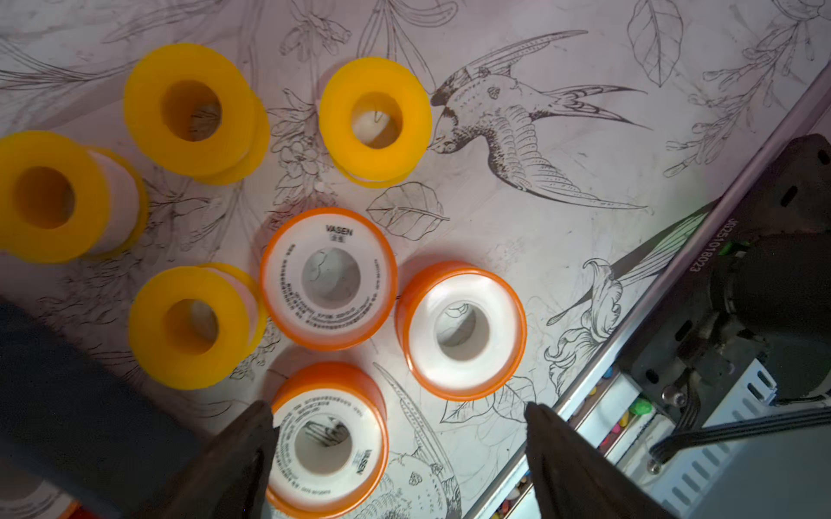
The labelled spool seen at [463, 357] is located 8.0 cm from the end effector's fingertips.
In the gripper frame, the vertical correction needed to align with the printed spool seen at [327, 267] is 0.3 cm up.
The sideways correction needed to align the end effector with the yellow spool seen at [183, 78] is 10.4 cm left.
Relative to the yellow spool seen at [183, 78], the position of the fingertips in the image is lower.
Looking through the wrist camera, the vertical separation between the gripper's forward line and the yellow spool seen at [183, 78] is 9.6 cm up.
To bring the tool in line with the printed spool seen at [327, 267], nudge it left.
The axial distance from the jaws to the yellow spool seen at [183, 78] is 9.8 cm.
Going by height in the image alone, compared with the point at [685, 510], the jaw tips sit higher.
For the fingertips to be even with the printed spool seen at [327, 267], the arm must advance 9.0 cm.
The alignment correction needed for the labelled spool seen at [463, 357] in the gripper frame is 3.5 cm right and 3.7 cm down.
